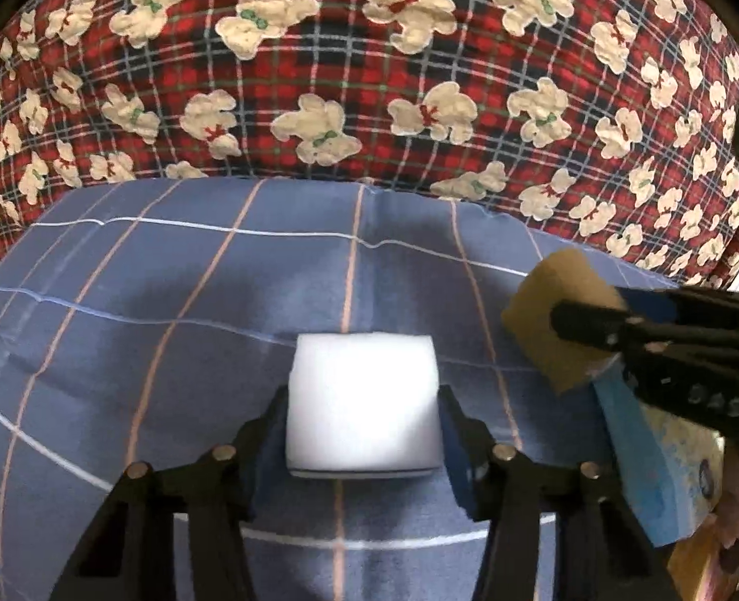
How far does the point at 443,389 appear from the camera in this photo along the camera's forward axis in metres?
0.11

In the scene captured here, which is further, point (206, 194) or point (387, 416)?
point (206, 194)

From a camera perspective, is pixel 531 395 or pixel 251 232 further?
pixel 251 232

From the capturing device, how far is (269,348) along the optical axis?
0.472 feet

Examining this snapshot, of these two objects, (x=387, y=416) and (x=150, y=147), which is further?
(x=150, y=147)

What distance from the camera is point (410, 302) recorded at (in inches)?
7.25

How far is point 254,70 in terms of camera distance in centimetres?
17.8

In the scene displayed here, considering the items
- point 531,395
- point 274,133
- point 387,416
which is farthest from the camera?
point 274,133

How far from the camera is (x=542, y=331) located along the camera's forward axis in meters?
0.15

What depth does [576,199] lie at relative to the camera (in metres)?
0.29

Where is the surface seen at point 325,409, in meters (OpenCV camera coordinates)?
(-0.015, 0.037, 0.098)

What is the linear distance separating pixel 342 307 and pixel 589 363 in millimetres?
136

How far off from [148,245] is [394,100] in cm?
21.8

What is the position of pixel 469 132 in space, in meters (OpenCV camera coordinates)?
(0.088, -0.149, 0.232)

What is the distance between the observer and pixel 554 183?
0.894 feet

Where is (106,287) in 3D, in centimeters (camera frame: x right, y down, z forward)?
(-17.0, -1.1, 14.6)

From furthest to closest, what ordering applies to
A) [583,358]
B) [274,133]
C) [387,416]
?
[274,133], [583,358], [387,416]

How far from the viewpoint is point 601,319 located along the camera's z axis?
0.10 meters

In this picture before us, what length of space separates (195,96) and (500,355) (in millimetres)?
305

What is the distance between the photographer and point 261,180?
0.845 feet

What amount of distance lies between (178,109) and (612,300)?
1.143 feet

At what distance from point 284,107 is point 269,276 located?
147 mm

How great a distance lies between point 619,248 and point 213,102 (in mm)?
530
